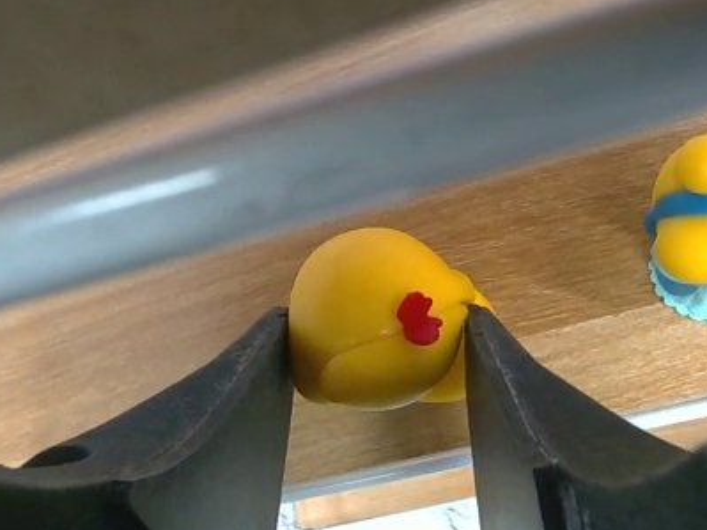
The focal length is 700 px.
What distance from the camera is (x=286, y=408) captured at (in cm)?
13.3

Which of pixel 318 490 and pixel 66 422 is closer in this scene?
pixel 318 490

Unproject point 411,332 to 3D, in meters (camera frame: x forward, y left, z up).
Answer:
(0.125, -0.011, -0.012)

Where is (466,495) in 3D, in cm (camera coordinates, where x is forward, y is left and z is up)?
(39.4, -6.4, -13.0)

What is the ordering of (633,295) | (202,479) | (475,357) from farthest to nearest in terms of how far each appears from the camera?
(633,295), (475,357), (202,479)

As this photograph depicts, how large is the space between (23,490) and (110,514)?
0.54 inches

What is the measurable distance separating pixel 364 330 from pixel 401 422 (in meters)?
0.055

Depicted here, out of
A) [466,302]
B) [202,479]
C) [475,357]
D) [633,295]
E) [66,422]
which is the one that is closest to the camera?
[202,479]

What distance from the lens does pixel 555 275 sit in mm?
168

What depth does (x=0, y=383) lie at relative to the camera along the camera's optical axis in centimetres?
22.1

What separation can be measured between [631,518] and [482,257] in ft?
0.438

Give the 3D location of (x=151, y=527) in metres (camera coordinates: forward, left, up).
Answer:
(0.066, 0.018, -0.024)

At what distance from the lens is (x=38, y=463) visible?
7.6 centimetres

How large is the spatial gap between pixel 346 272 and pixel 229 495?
0.050 m

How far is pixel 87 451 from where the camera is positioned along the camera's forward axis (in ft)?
0.260

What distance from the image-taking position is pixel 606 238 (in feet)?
0.545

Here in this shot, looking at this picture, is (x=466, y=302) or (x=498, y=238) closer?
(x=466, y=302)

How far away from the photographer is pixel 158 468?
0.235 ft

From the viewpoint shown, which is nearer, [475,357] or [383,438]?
[475,357]

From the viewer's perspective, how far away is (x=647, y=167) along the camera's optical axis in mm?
167

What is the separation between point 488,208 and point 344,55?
6.8 centimetres

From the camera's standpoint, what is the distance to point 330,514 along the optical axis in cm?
41.6

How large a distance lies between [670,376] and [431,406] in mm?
56
